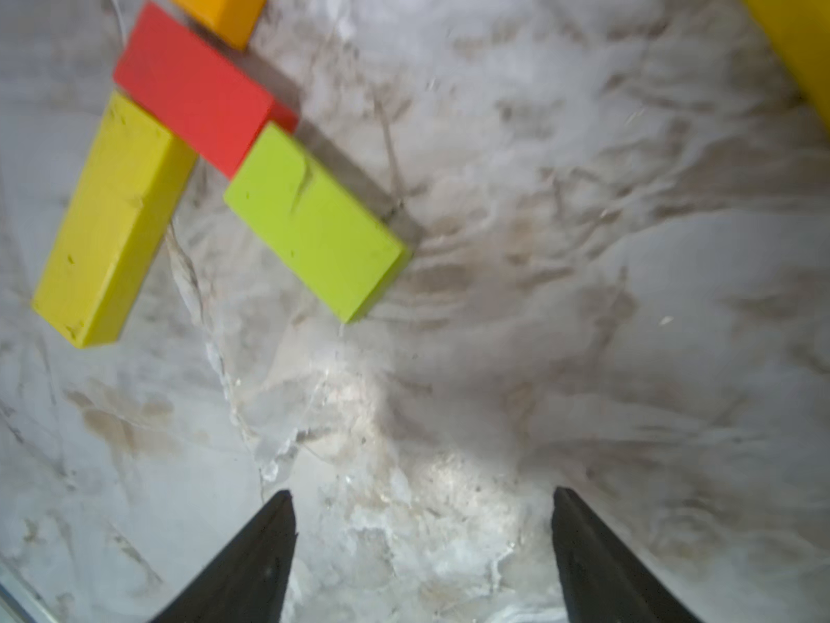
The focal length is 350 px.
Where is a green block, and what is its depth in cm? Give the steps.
Location: (315, 222)
Edge pixels: (244, 160), (380, 289)
Size in pixels = sqrt((380 - 244)**2 + (289 - 160)**2) = 187 px
True size ~ 6.1 cm
Depth = focal length * true size / size in pixels = 350 * 6.1 / 187 = 11.4 cm
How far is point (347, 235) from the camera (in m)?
0.111
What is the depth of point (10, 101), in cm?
15.3
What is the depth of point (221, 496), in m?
0.146
